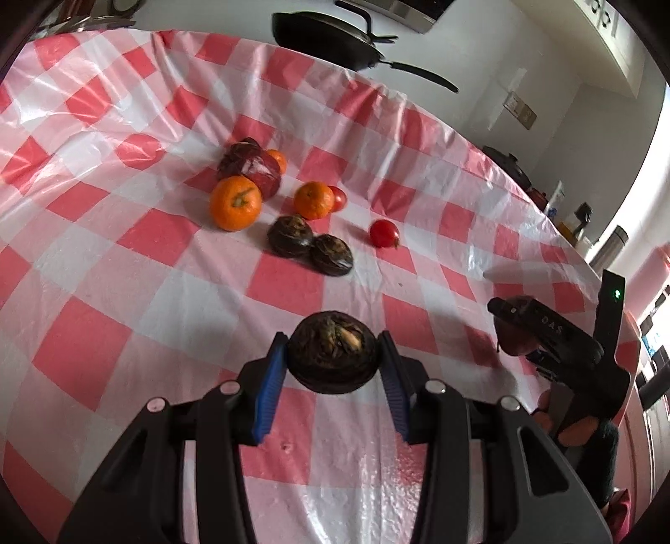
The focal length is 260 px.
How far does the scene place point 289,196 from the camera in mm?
290

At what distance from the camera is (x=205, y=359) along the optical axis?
0.398 feet

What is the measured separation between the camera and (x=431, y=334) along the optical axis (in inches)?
8.76

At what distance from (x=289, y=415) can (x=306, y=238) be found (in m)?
0.134

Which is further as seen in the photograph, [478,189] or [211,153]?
[478,189]

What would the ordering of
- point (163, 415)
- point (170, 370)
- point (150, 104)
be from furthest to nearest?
point (150, 104) → point (170, 370) → point (163, 415)

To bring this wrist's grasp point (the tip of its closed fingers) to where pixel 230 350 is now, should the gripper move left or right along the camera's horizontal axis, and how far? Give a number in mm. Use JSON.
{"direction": "left", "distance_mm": 58}

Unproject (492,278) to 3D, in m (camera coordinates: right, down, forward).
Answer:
(0.257, 0.004, 0.364)

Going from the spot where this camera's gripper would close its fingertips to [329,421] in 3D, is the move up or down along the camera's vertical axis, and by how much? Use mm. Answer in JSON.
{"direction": "down", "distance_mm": 46}

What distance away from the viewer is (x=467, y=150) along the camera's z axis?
1.002ft

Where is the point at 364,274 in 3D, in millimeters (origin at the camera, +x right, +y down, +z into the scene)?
(29, -1, 242)

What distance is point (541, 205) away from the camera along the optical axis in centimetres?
64.9

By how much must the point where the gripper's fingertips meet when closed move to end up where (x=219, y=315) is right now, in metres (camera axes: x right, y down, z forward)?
(-0.070, -0.010, 0.014)

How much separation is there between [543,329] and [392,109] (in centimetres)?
30.0

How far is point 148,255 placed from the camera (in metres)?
0.146

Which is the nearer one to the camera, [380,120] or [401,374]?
[401,374]

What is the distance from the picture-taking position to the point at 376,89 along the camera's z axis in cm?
26.4

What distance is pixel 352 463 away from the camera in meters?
0.113

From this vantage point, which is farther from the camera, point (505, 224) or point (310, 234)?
point (505, 224)

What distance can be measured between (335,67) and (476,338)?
0.370 m

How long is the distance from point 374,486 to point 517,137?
1.203 m

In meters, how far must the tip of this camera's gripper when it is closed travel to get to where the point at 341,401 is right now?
0.041

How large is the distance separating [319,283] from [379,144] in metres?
0.217

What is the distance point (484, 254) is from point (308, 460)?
39.4 cm

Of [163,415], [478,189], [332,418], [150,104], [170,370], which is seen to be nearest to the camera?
[163,415]

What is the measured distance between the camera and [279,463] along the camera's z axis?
0.099 meters

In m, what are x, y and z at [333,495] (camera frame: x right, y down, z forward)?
(-0.001, 0.111, 0.095)
